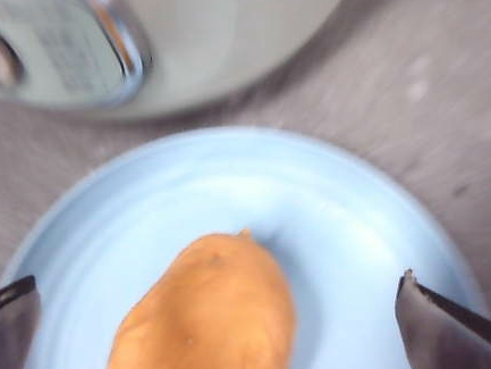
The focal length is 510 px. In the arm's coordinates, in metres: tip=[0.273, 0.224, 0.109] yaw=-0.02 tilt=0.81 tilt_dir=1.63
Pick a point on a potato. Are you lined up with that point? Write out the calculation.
Potato: at (202, 351)
Where the gripper would land, going straight down: (227, 320)
Gap right in the image ~ -0.009 m
Gap up in the image ~ -0.010 m
Image right, in the arm's axes = (cos(yaw), sin(yaw)) = (cos(-0.02), sin(-0.02)) = (1.000, -0.020)
Image up, in the arm's axes = (-sin(yaw), cos(yaw)) = (0.020, 1.000)
Move = gap right * image right + gap up * image up = -0.009 * (1.000, -0.020) + (-0.010) * (0.020, 1.000) = (-0.009, -0.010) m
Goal = tip + move = (0.273, 0.224) + (-0.009, -0.010) = (0.264, 0.214) m
Distance to move = sqrt((-0.009)**2 + (-0.010)**2) = 0.013 m
Lined up (within 0.02 m)? 0.013 < 0.02, so yes
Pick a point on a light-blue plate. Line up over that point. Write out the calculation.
Light-blue plate: at (343, 229)
Where the gripper would land, going straight down: (227, 320)
Gap right in the image ~ 0.050 m
Gap up in the image ~ 0.050 m
Image right, in the arm's axes = (cos(yaw), sin(yaw)) = (cos(-0.02), sin(-0.02)) = (1.000, -0.020)
Image up, in the arm's axes = (-sin(yaw), cos(yaw)) = (0.020, 1.000)
Move = gap right * image right + gap up * image up = 0.050 * (1.000, -0.020) + 0.050 * (0.020, 1.000) = (0.051, 0.049) m
Goal = tip + move = (0.273, 0.224) + (0.051, 0.049) = (0.324, 0.273) m
Distance to move = sqrt(0.051**2 + 0.049**2) = 0.071 m
Lined up already (within 0.02 m)? 0.071 >= 0.02, so no
